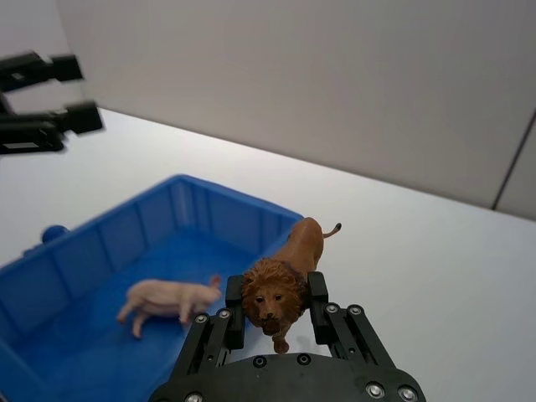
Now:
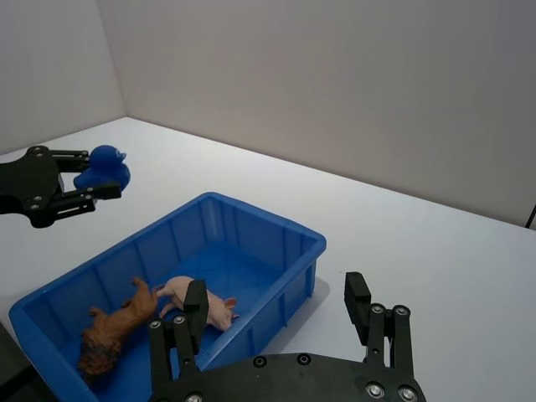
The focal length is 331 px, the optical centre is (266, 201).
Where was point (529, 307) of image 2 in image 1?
[500, 283]
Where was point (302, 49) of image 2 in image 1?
[275, 32]
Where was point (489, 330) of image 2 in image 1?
[465, 306]
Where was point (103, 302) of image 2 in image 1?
[61, 293]
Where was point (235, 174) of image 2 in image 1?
[205, 161]
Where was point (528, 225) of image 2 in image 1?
[494, 207]
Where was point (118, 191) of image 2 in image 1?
moved
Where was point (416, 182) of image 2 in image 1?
[388, 168]
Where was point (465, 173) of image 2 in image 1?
[435, 158]
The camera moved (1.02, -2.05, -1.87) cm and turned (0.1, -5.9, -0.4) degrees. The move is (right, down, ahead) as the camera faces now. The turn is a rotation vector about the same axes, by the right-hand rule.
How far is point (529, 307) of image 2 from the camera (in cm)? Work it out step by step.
Match in image 1: (500, 283)
Lens distortion: small
Without the rotation = (500, 283) rotated by (-0.1, 5.9, 0.4) degrees = (555, 292)
Shift in x = 555 - 529 = 26 px
Pixels from centre = 555 - 266 = 289 px
Depth = (focal length * move right - pixels from centre * move ahead) / shift = (331 * 1.02 - 289 * (-1.87)) / 26 = (337.62 - (-540.43)) / 26 = 878.05 / 26 = 33.8 cm
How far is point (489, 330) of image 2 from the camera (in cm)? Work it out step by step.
Match in image 1: (465, 306)
Lens distortion: small
Without the rotation = (465, 306) rotated by (-0.1, 5.9, 0.4) degrees = (514, 316)
Shift in x = 514 - 489 = 25 px
Pixels from centre = 514 - 266 = 248 px
Depth = (focal length * move right - pixels from centre * move ahead) / shift = (331 * 1.02 - 248 * (-1.87)) / 25 = (337.62 - (-463.76)) / 25 = 801.38 / 25 = 32.1 cm
